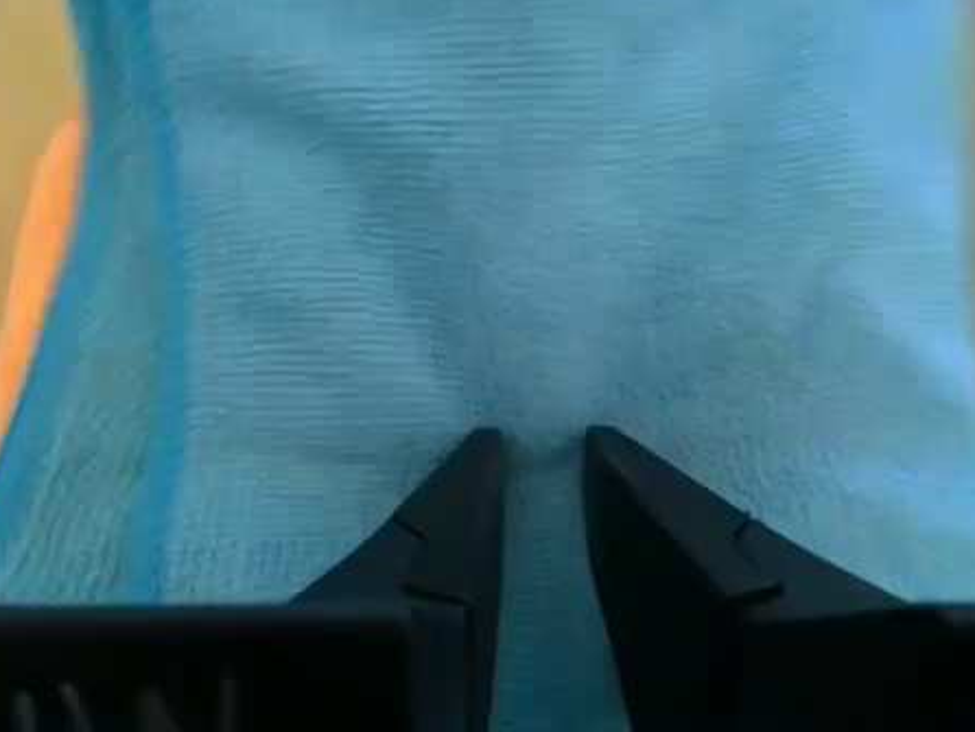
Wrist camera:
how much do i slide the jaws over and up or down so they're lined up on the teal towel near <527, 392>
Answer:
Left 0.1 cm and up 1.0 cm.
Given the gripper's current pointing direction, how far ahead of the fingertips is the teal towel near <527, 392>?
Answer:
0.8 cm.
